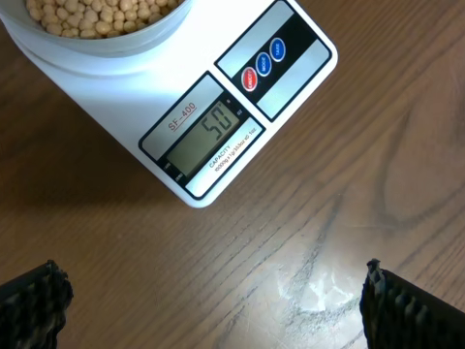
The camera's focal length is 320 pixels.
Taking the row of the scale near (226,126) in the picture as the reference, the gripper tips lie below it.
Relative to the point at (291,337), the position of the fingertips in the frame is higher.
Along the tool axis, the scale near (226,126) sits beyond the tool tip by 13.2 centimeters.
